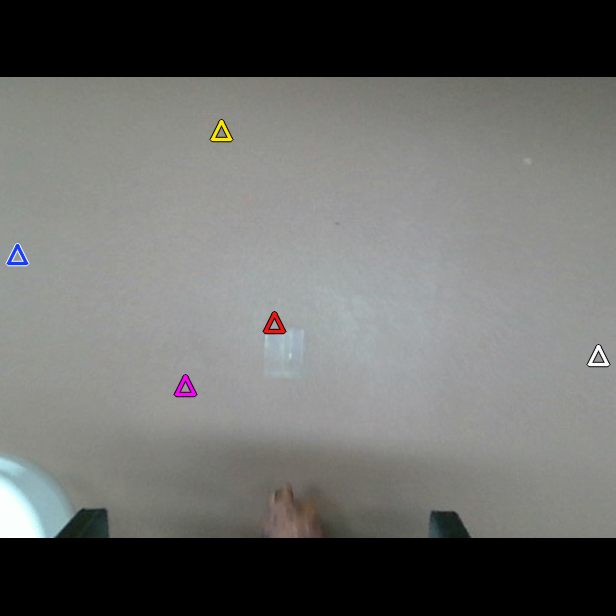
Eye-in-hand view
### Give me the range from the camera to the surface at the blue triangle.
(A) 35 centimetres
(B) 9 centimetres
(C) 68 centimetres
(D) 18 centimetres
(A)

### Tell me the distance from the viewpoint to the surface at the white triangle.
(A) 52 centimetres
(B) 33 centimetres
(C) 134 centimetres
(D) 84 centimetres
(B)

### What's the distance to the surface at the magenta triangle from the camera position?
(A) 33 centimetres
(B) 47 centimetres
(A)

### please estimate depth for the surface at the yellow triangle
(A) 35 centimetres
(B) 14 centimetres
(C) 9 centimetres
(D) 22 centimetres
(A)

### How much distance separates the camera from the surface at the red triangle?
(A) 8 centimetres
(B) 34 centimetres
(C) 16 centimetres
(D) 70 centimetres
(B)

